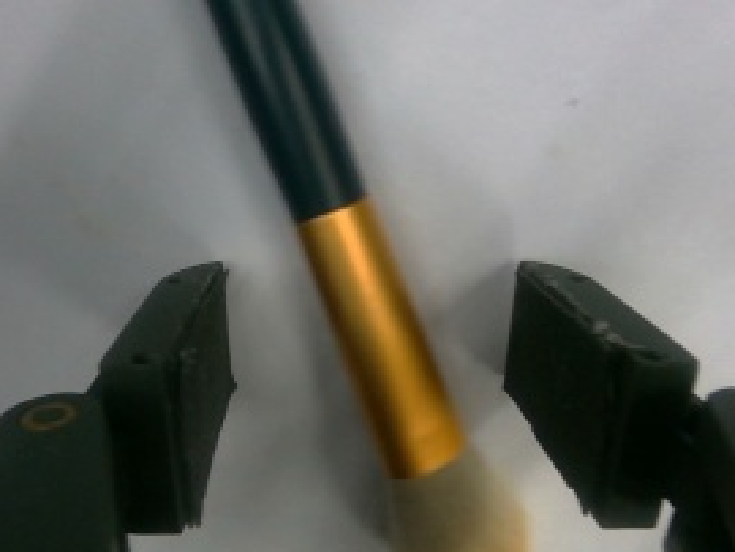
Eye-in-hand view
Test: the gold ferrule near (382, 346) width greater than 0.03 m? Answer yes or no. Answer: No.
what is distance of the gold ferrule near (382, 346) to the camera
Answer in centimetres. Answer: Roughly 9.1 cm.
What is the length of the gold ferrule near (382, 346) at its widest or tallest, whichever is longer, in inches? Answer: Roughly 1.8 in.
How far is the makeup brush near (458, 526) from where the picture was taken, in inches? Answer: Roughly 3.8 in.
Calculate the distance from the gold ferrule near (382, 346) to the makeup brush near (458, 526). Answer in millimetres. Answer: Roughly 33 mm.
